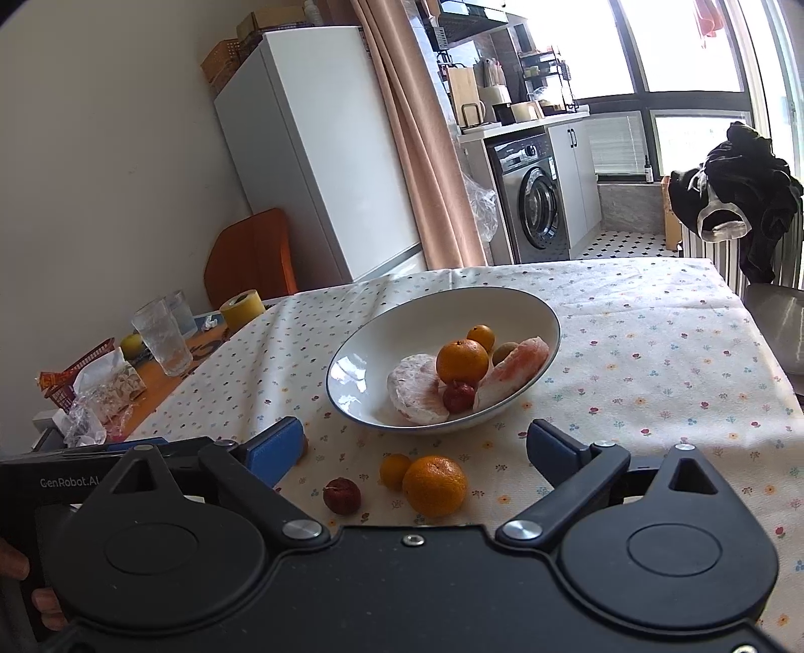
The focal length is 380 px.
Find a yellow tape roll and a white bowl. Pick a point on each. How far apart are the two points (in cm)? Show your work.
Yellow tape roll: pixel (244, 307), depth ≈ 62.0 cm
White bowl: pixel (422, 325), depth ≈ 39.7 cm
Offset in the image plane ≈ 31.2 cm
Depth offset = 62.0 − 39.7 = 22.3 cm
Distance = √(offset in the image plane² + depth offset²) = √(31.2² + 22.3²) = 38.4 cm
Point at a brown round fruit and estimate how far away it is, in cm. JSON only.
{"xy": [341, 495], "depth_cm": 23.0}
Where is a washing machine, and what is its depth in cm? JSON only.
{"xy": [523, 164], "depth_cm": 166.9}
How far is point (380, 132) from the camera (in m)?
1.132
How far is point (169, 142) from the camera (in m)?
1.093
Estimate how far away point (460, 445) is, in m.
0.264
